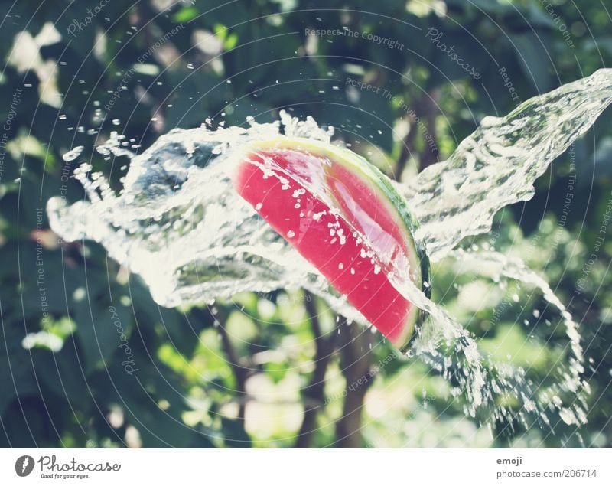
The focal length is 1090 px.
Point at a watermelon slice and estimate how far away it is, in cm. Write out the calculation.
Pixel: (340, 224)
Edge pixels: (262, 141), (421, 316)
Size in the image = √((421 − 262)² + (316 − 141)²) = 236 px
Actual size ≈ 22.0 cm
Distance from the camera = focal length × actual size / size in the image = 1090 × 22.0 / 236 = 101.6 cm
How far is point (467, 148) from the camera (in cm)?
104.3
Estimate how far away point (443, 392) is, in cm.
104.8
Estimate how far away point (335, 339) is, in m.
1.046
